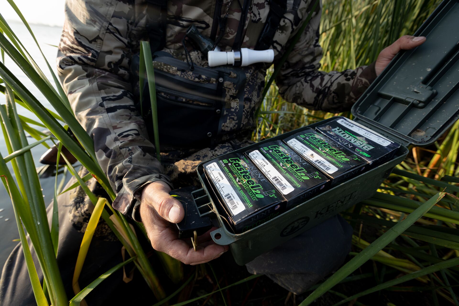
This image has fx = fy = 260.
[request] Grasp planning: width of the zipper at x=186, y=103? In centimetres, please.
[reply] ~1.5 centimetres
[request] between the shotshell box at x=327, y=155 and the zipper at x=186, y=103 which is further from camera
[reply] the zipper
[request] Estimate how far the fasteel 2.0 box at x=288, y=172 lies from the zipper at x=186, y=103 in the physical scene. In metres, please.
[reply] ~0.212 metres
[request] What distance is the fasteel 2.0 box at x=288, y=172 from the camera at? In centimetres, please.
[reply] ~31.3 centimetres
